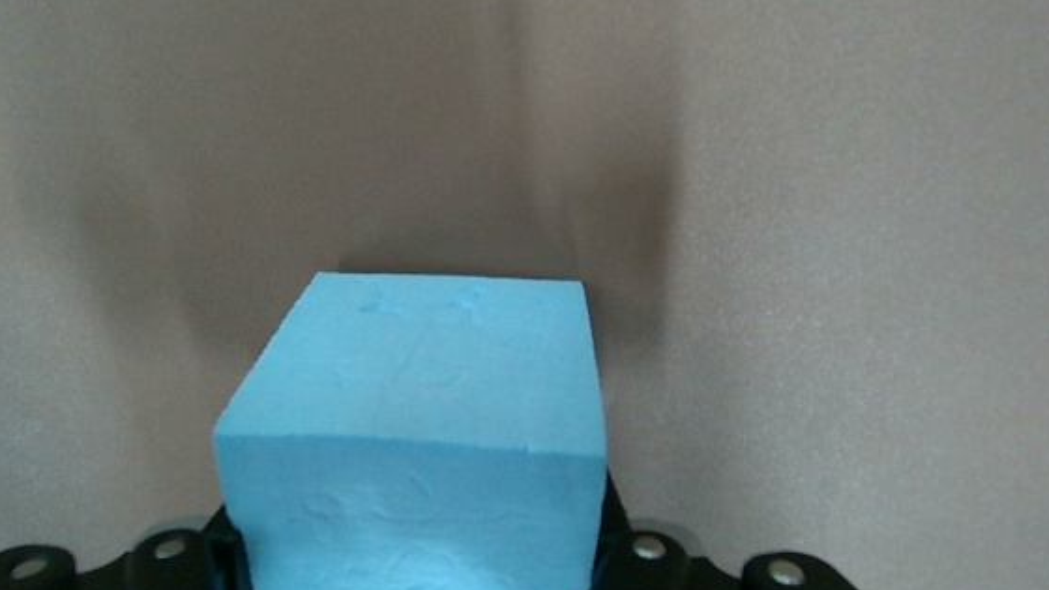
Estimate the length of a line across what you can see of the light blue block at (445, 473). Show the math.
Real size ≈ 5.9 cm
Edge pixels: (220, 473), (604, 473)
Size in the image = 604 - 220 = 384 px
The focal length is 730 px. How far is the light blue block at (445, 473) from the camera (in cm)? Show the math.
Distance from the camera = focal length · real size / size in the image = 730 · 5.9 / 384 = 11.2 cm
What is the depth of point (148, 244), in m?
0.173
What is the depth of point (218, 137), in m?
0.161
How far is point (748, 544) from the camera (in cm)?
17.6
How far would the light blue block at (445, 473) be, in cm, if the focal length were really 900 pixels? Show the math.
Distance from the camera = focal length · real size / size in the image = 900 · 5.9 / 384 = 13.8 cm
